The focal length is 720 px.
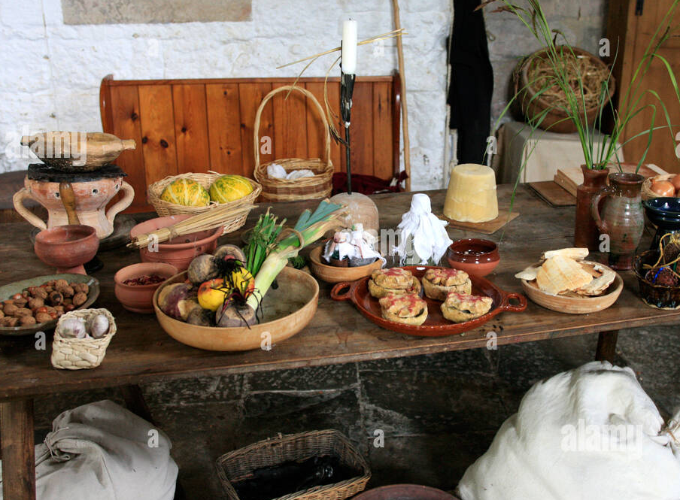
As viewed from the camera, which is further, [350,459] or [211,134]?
[211,134]

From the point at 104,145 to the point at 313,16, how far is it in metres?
2.24

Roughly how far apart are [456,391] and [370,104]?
198cm

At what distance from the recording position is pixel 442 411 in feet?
10.7

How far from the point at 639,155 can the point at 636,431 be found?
12.3 ft

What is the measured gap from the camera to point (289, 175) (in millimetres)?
3717

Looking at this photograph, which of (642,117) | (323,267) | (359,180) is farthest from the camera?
(642,117)

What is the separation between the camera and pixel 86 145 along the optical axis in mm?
2506

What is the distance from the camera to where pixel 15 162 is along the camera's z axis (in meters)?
4.60

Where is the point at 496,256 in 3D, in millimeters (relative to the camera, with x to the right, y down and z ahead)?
(507, 20, 2289)

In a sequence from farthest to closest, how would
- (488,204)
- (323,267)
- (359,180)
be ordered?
(359,180) > (488,204) > (323,267)

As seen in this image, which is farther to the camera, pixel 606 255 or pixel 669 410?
pixel 669 410

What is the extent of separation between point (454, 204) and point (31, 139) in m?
1.54

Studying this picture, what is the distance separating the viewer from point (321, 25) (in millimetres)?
4444

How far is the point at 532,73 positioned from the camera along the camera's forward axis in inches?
202

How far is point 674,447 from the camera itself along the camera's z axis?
82.5 inches

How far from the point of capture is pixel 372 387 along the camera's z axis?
11.4ft

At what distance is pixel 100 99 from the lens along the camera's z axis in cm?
424

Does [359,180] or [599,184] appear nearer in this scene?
[599,184]

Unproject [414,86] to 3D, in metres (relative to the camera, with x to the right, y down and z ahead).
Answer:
(0.48, -1.05, 4.63)

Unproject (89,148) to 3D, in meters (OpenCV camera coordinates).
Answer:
(-0.85, -0.34, 2.50)

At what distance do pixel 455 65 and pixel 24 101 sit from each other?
265cm

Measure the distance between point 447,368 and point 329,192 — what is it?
1092mm
